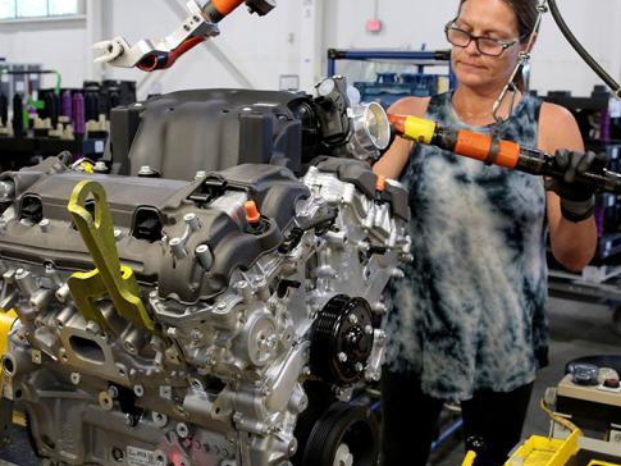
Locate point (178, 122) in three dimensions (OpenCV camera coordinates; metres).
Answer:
(-0.28, -0.24, 1.86)

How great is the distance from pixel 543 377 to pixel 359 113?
3.88 metres

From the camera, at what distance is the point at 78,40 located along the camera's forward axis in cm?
1237

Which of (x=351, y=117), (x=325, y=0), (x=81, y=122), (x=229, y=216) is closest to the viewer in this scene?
(x=229, y=216)

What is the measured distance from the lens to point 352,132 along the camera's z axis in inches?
75.7

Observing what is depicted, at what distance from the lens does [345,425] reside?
176 cm

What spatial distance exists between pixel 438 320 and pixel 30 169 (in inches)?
40.6

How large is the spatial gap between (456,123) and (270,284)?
0.78 metres

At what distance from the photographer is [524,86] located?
2161 millimetres

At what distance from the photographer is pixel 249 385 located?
1.58 metres

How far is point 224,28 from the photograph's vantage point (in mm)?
11140

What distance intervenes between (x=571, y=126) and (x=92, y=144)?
460 centimetres

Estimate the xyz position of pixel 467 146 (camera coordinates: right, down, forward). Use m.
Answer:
(0.33, -0.18, 1.89)

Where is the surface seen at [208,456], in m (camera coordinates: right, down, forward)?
(-0.20, 0.44, 1.70)

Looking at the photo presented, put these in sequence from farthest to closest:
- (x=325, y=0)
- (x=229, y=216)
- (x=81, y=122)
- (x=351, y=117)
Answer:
(x=325, y=0) → (x=81, y=122) → (x=351, y=117) → (x=229, y=216)

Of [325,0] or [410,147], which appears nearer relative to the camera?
[410,147]

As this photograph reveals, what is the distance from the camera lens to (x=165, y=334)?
1.57 meters

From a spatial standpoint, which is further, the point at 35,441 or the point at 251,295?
the point at 35,441

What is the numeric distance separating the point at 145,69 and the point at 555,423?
1318mm

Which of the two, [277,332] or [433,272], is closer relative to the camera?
[277,332]

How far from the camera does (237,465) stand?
1.65m

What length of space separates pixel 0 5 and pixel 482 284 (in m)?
12.8

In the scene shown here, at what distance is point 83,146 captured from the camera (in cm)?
614
